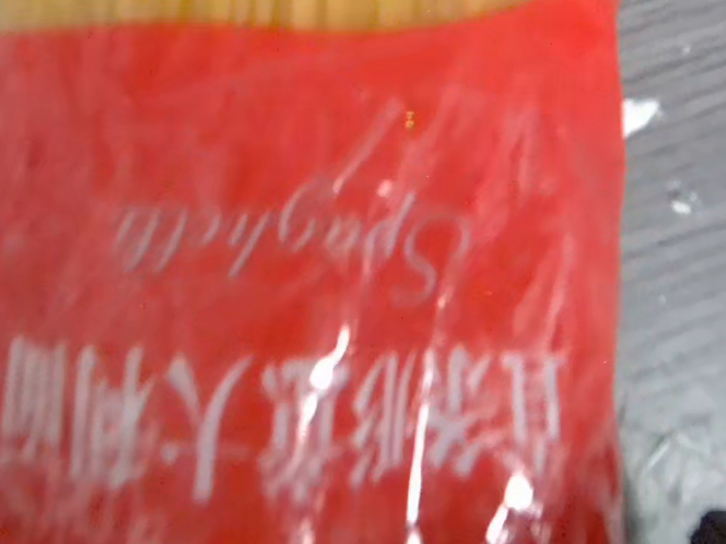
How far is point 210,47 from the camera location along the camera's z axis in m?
0.07

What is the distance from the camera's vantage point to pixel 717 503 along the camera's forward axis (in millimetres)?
116

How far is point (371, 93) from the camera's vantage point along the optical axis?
0.228ft

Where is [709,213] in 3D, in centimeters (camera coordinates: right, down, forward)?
(5.1, -0.9, 11.4)

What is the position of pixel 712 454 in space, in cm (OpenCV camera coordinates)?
(5.0, 2.3, 11.5)

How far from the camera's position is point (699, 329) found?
11.4 centimetres

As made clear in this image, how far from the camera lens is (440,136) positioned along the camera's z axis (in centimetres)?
7.1

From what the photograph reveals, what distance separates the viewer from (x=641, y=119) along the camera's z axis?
111 mm

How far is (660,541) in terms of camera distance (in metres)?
0.11

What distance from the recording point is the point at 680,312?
0.373 ft

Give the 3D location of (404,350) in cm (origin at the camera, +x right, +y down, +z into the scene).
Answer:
(0.3, 0.6, 6.9)

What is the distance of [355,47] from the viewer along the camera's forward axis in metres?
0.07
